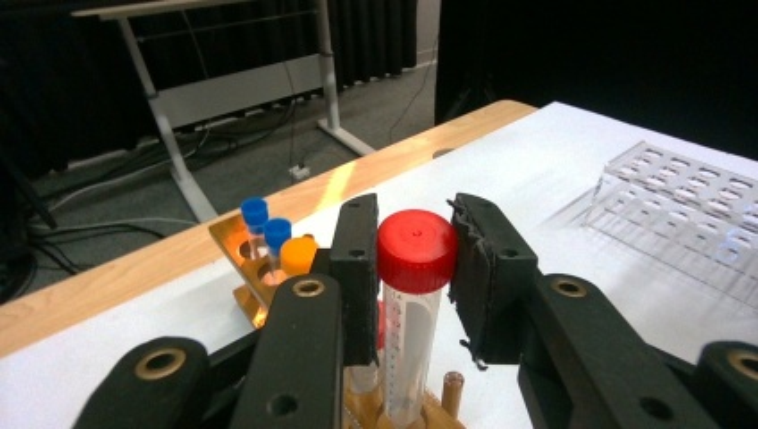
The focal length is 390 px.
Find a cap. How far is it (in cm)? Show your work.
Pixel: (417, 240)
Edge pixels: (417, 210), (417, 294)
Span in pixels = 294 - 210 = 84 px
True span: about 2.0 cm
Distance = focal length * true span / span in pixels = 390 * 2.0 / 84 = 9.3 cm
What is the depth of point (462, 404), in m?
0.260
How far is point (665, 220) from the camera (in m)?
0.338
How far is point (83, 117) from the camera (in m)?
1.712
